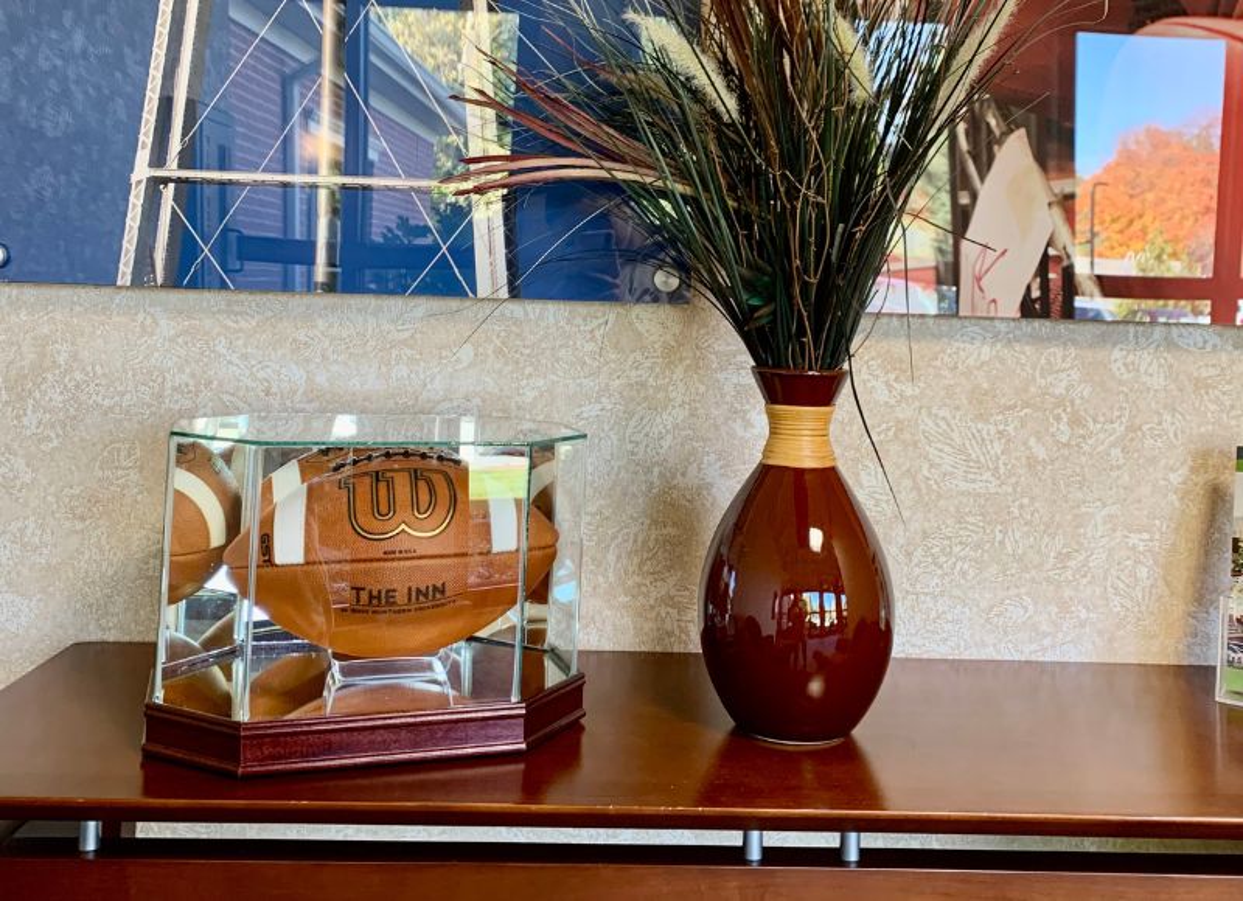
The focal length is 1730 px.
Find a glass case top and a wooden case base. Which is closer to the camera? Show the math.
Glass case top: at (372, 429), depth: about 162.9 cm
Wooden case base: at (358, 734), depth: about 138.7 cm
Compare the depths: 138.7 < 162.9
Closer: wooden case base
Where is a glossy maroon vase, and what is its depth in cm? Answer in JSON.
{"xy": [797, 583], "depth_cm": 142.0}
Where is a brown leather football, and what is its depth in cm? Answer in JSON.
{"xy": [389, 552], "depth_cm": 139.3}
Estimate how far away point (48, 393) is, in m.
1.726
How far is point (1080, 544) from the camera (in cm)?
177.3
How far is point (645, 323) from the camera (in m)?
1.742
